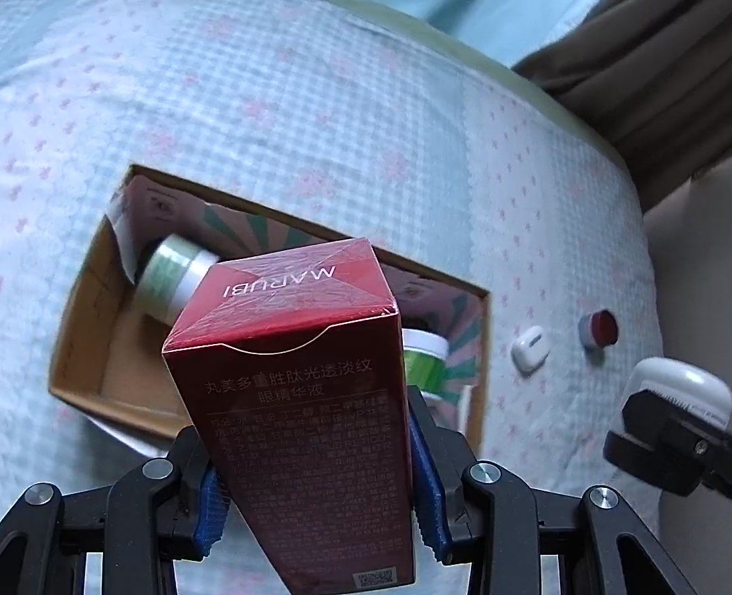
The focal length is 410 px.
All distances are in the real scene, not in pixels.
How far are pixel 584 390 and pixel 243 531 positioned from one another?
466mm

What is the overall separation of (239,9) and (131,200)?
38.3cm

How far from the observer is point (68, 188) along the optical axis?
309mm

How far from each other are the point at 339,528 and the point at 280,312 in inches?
2.19

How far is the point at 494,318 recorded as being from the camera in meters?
0.474

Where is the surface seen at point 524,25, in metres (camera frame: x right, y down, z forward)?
(0.390, -0.629, 0.759)

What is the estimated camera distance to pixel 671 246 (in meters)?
0.807

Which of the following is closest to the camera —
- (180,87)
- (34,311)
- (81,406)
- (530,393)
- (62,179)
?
(81,406)

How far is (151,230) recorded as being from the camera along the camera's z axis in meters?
0.316

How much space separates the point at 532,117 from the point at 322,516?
721 millimetres

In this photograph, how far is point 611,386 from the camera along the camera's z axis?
1.757ft

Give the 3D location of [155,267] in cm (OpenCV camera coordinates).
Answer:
(-15.0, -2.1, 26.7)

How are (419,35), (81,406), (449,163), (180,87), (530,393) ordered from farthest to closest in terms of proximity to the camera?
(419,35)
(449,163)
(530,393)
(180,87)
(81,406)

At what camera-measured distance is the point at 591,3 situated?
63.1 centimetres

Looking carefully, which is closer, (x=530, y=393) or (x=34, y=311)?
(x=34, y=311)

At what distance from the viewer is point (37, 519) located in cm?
4.8

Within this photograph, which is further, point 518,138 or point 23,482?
point 518,138

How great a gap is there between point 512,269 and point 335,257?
0.459 m

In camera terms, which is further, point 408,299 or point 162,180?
point 408,299

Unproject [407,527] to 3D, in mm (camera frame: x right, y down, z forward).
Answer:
(12, 57, 90)

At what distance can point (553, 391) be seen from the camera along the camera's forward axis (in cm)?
48.6

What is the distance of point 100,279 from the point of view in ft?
0.809
